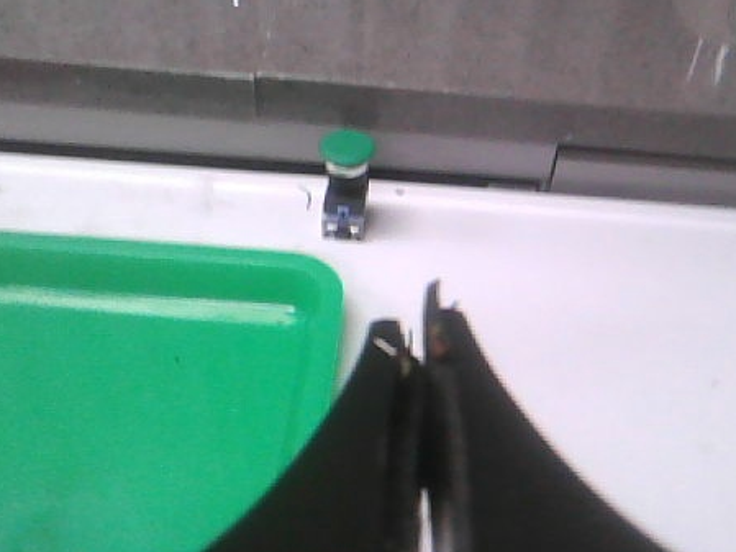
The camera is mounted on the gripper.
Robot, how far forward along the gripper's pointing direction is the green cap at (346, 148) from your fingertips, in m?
It's 0.411 m.
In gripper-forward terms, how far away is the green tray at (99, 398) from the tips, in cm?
About 28.1 cm along the axis.
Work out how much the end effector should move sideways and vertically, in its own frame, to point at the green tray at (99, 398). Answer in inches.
You'd move 7.0 in left and 8.5 in down.
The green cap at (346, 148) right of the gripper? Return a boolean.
False
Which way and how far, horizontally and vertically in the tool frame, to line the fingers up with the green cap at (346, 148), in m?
The gripper should go 0.045 m left and 0.113 m down.
